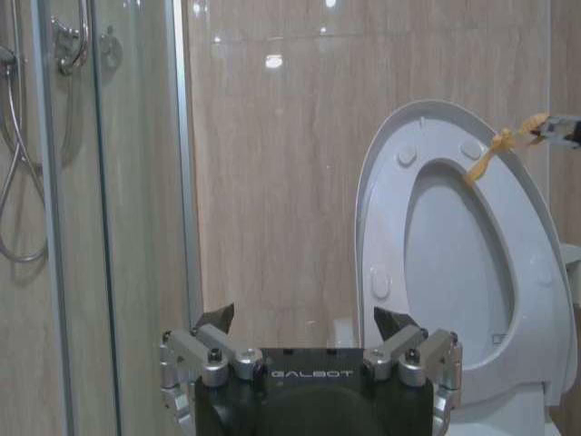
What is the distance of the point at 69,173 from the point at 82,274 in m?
0.119

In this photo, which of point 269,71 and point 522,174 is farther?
point 269,71

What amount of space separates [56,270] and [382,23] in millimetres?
905

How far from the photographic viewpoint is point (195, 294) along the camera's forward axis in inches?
33.87

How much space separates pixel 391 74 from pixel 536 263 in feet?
1.755

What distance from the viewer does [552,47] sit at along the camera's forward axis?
0.847m

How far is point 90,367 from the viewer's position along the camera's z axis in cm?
48.2

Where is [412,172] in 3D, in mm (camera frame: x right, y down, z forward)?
(244, -76, 601)

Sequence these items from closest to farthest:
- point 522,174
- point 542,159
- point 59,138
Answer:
point 59,138, point 522,174, point 542,159

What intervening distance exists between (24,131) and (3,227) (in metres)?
0.227

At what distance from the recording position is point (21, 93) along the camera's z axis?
2.744 feet

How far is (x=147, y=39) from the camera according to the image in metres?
0.680

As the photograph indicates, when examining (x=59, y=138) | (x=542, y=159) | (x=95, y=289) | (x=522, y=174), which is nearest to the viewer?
(x=59, y=138)

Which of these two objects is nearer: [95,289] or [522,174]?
[95,289]

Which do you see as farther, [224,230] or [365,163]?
[224,230]

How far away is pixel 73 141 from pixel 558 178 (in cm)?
115.9

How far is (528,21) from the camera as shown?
33.64 inches

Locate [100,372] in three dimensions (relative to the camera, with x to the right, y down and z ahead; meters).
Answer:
(-0.337, 0.198, 0.508)

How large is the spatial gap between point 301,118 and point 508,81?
607mm

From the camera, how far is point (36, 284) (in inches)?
34.09

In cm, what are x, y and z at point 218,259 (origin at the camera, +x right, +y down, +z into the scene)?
(-22.3, 8.4, 86.9)

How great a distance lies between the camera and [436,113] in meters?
0.653

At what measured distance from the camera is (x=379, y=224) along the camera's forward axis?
0.584 metres
